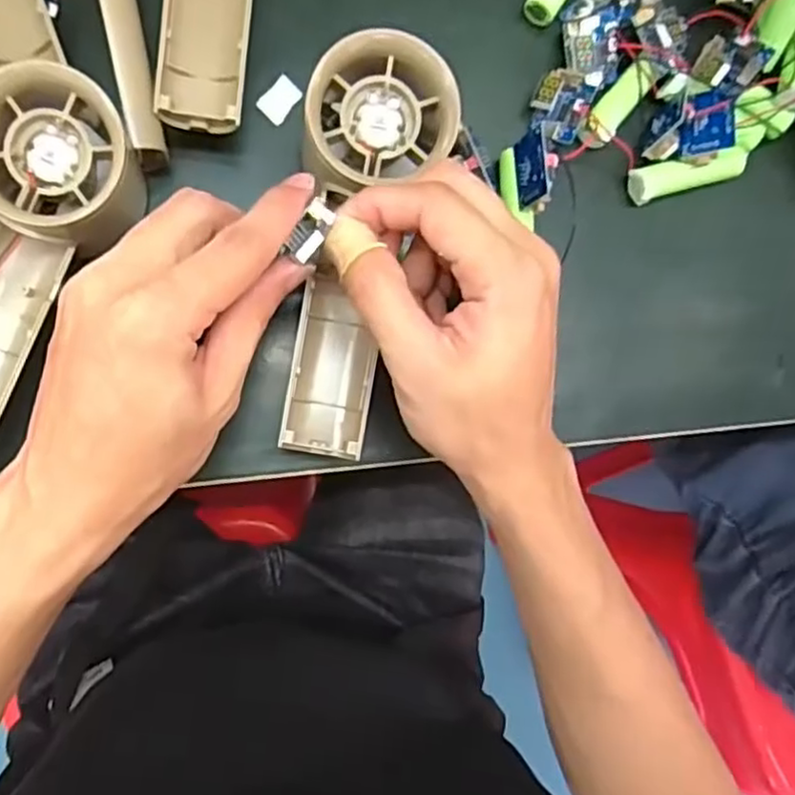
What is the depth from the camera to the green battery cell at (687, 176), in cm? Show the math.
Edge pixels: (626, 190), (749, 154)
Physical span across the line of sight: about 5.8 cm
Apparent span = sqrt((749 - 626)^2 + (190 - 154)^2) = 128 px
Focal length: about 690 px
Distance = focal length * physical span / apparent span = 690 * 5.8 / 128 = 31.3 cm
